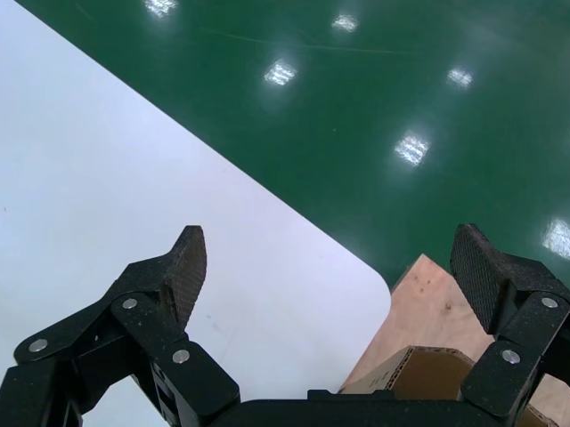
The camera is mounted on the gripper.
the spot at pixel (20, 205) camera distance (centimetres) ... 46.5
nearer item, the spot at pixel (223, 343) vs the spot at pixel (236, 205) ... spot at pixel (223, 343)
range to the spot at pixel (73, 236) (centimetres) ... 44.7
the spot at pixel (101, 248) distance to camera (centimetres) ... 44.7
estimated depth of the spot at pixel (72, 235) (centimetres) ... 44.7
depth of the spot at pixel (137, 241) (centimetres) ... 45.6
